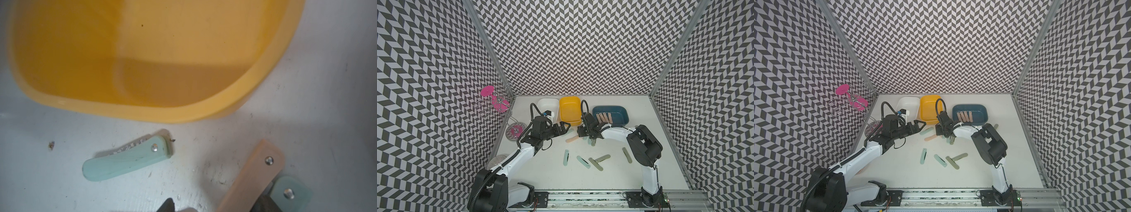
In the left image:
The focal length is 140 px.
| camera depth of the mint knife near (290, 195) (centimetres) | 9 |
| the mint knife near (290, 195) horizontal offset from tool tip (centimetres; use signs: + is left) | -5 |
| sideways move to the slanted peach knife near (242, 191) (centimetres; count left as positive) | -2 |
